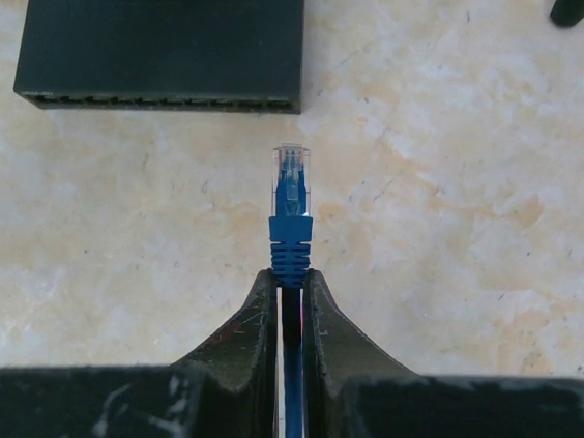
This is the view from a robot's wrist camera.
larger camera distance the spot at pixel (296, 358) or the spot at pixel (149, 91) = The spot at pixel (149, 91)
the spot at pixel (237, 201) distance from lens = 25.8 centimetres
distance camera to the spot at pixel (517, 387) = 3.3 centimetres
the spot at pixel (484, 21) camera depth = 27.1 centimetres
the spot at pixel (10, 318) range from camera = 25.2 centimetres
